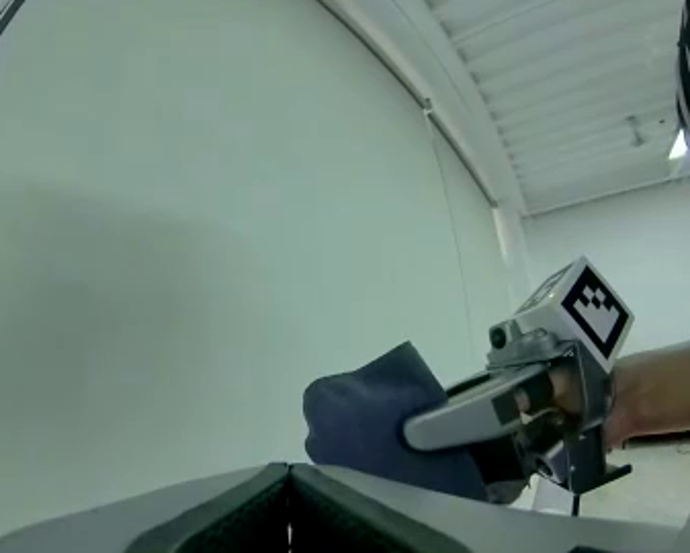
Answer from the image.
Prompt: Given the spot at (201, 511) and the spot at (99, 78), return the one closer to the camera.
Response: the spot at (201, 511)

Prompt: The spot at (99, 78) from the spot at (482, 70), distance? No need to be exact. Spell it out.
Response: three hundred one centimetres

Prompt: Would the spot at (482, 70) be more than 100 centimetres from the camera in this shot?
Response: yes

